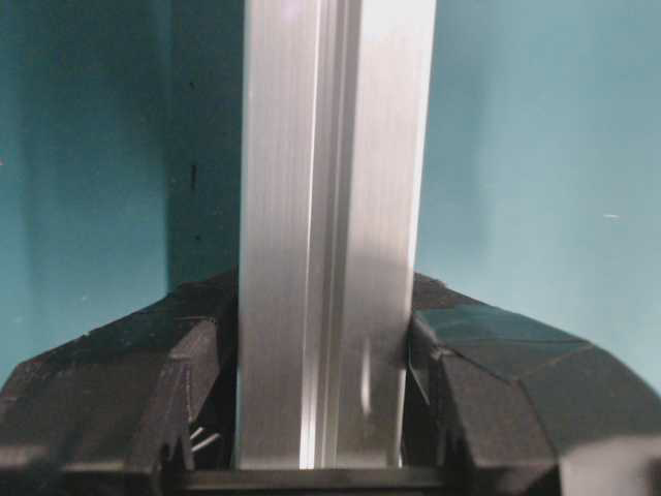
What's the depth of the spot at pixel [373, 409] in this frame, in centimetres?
about 11.6 centimetres

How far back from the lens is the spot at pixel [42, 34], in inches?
about 6.5 inches

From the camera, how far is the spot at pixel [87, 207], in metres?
about 0.174 metres

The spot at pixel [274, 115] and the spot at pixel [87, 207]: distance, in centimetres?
about 8.5 centimetres

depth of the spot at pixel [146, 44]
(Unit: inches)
about 6.5 inches

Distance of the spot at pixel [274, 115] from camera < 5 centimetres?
no

